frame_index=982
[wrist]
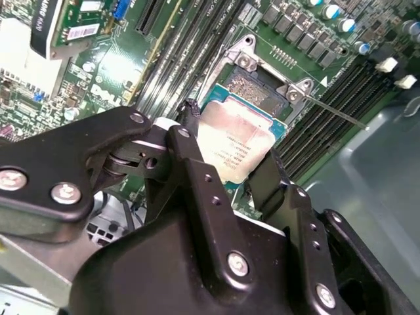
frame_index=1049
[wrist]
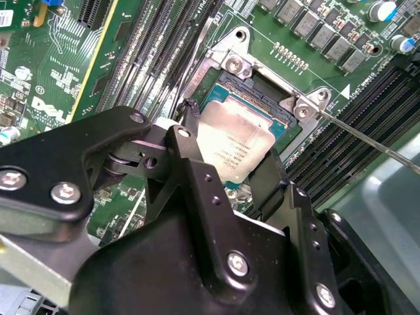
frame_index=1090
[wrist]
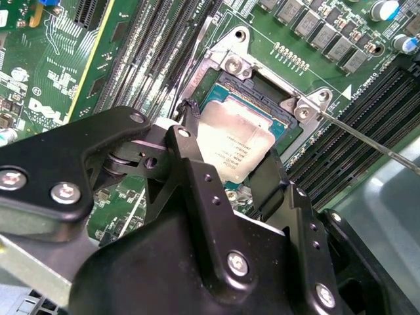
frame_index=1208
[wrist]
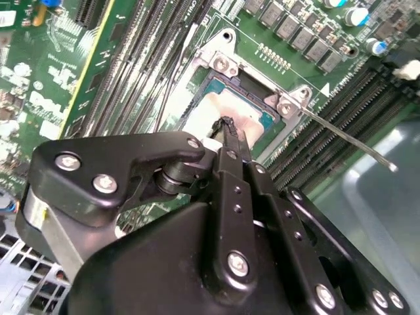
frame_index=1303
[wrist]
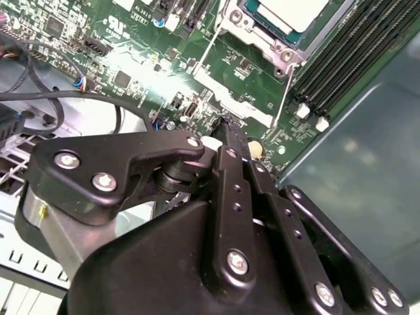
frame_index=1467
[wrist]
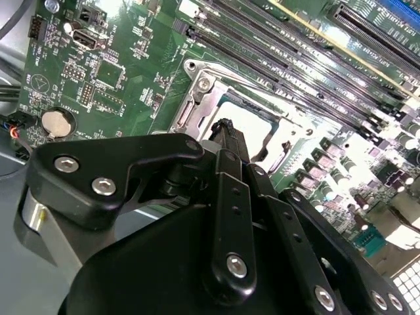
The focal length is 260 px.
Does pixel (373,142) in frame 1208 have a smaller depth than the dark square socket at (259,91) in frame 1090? no
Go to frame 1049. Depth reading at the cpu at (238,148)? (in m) 0.149 m
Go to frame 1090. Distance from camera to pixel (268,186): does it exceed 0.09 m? yes
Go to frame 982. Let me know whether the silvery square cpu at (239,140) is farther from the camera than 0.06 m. yes
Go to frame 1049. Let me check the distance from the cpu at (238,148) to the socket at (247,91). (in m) 0.032 m
